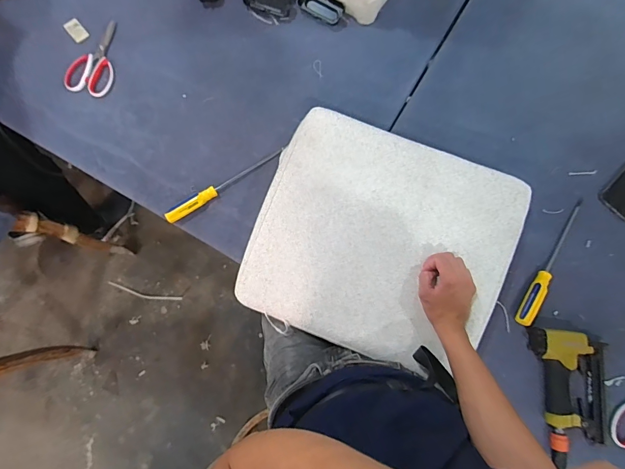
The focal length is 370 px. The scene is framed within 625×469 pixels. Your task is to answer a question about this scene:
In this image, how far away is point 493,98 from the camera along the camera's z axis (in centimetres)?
82.2

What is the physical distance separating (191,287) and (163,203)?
808mm

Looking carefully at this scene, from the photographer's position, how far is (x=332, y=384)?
547 mm

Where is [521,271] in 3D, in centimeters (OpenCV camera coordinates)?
(43.3, 7.7, 74.7)

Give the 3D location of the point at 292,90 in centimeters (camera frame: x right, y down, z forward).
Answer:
(-4.5, -33.0, 84.2)

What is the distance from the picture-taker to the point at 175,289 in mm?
1628

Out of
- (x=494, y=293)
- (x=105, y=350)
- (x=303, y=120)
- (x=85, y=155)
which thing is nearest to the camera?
(x=494, y=293)

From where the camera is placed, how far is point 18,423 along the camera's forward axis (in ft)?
5.152

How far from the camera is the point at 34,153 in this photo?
102.4cm

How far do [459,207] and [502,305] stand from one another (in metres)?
0.225

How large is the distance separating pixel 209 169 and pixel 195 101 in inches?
7.04

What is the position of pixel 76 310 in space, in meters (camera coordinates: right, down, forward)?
(-1.037, 0.333, 1.643)

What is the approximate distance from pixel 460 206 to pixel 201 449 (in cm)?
143.3

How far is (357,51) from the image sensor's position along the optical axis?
0.878 metres

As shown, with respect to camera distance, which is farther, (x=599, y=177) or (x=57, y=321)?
(x=57, y=321)

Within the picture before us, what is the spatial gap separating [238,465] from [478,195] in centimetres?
58.9

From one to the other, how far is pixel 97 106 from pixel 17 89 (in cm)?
19.5

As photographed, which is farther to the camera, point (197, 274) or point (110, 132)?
point (197, 274)

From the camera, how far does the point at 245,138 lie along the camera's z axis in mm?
831

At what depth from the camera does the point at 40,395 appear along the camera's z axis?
1563 mm

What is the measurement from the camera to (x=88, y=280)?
165.9 centimetres

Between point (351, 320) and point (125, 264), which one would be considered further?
point (125, 264)

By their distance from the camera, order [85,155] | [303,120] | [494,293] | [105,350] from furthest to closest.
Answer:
[105,350] > [85,155] > [303,120] > [494,293]
